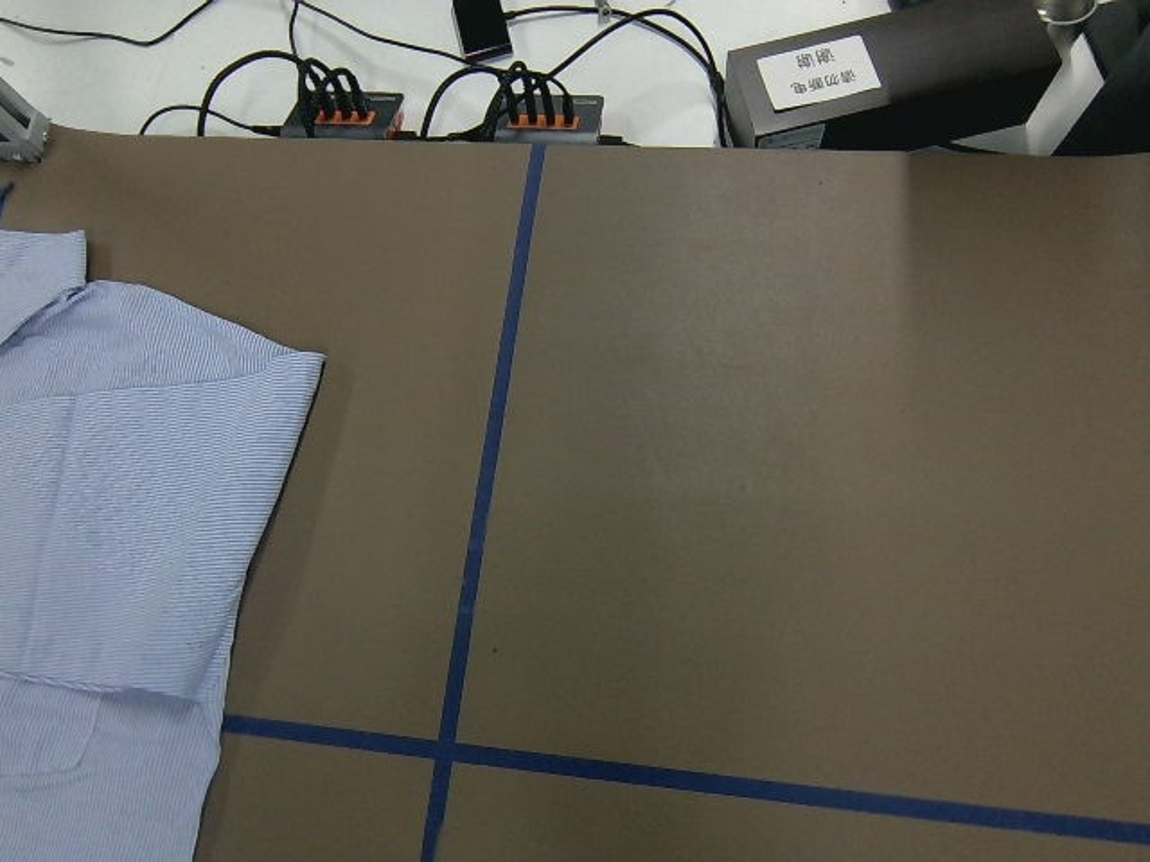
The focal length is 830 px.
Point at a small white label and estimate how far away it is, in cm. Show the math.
Position in the image: (832, 70)
Edge pixels: (765, 86), (870, 60)
Apparent size = sqrt((870 - 765)^2 + (86 - 60)^2) = 108 px
Physical size: about 7.9 cm
Distance = focal length * physical size / apparent size = 830 * 7.9 / 108 = 60.7 cm
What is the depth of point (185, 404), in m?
0.548
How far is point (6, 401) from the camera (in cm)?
56.4
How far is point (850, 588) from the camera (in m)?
0.469
